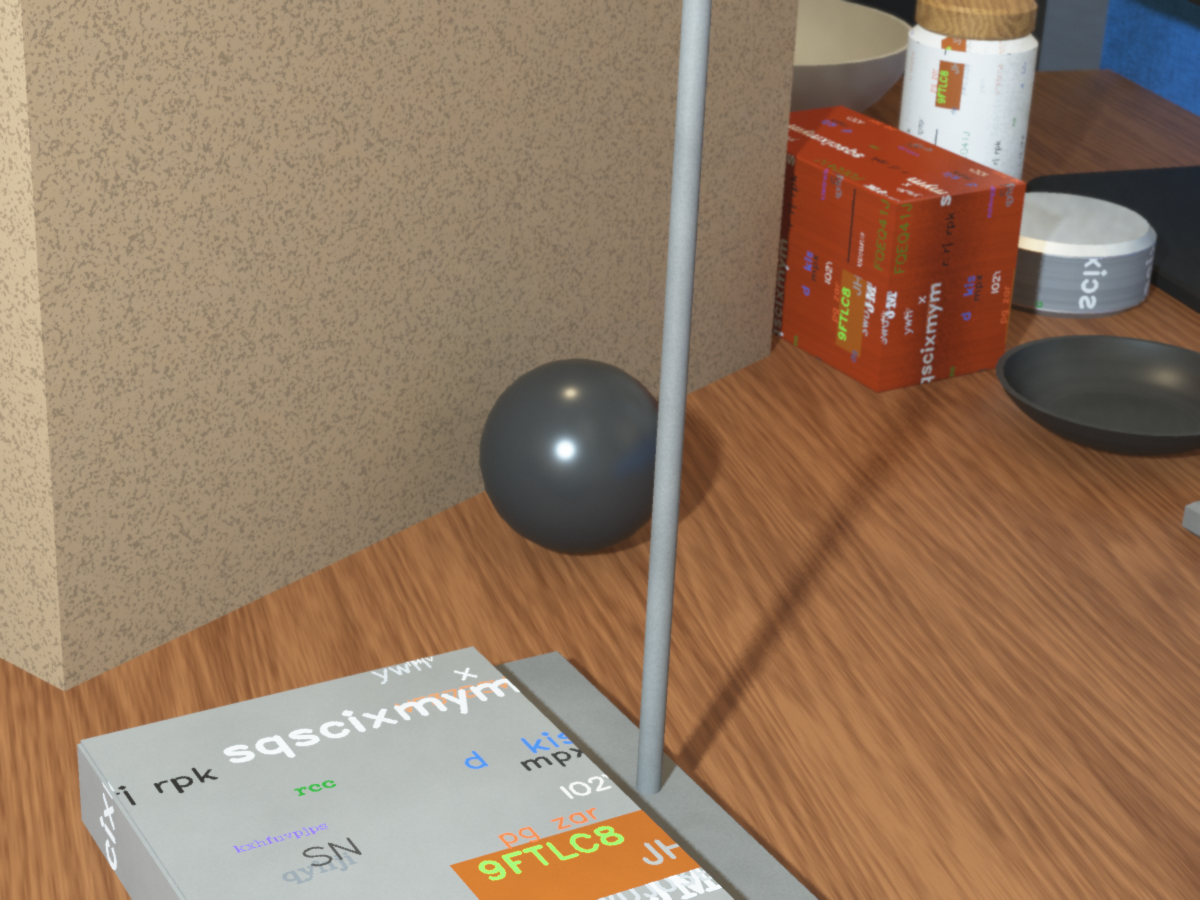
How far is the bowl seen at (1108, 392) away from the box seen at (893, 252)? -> 4.3 inches
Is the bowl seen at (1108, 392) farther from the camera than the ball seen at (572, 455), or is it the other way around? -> the bowl
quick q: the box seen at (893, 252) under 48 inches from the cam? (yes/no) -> yes
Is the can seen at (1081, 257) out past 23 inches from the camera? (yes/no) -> yes
